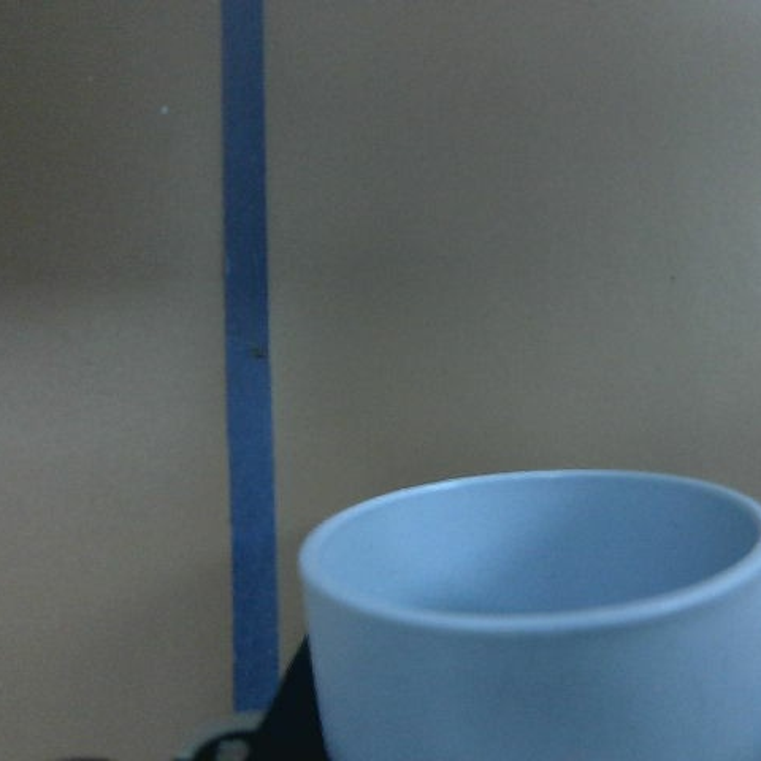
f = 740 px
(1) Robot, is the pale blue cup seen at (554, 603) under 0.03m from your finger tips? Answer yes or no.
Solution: yes
